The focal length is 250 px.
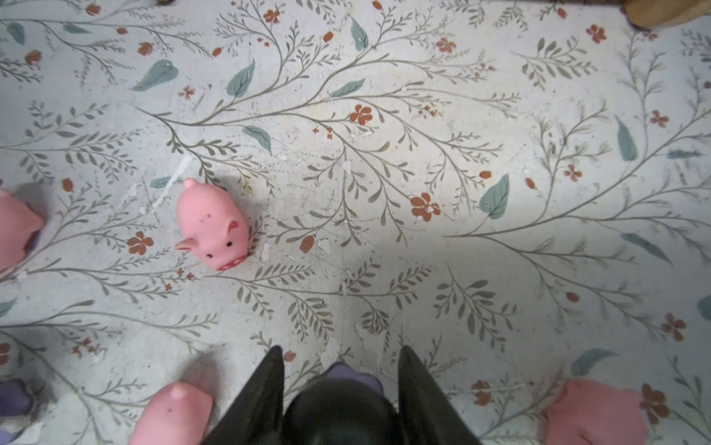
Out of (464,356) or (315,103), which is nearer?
(464,356)

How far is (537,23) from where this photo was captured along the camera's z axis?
205mm

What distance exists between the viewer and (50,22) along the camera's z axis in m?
0.188

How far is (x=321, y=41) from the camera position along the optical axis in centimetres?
19.3

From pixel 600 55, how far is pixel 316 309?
0.284 meters

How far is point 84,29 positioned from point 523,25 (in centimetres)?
34.3

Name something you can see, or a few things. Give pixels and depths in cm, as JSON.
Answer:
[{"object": "black-hooded figurine", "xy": [341, 408], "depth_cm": 6.5}]

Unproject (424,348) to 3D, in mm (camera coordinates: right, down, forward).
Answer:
(48, 72, 145)

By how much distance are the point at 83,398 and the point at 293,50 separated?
23.9 centimetres

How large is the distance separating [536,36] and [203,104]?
0.866ft

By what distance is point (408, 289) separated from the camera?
15.3cm

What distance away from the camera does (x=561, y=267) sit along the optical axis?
15.9 cm

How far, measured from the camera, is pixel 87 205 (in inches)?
6.20

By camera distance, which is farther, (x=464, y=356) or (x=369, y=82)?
(x=369, y=82)

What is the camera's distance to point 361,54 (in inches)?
7.54

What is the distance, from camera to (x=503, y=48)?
7.78 inches

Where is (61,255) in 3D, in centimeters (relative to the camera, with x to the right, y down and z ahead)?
(-16.9, 2.2, 15.0)
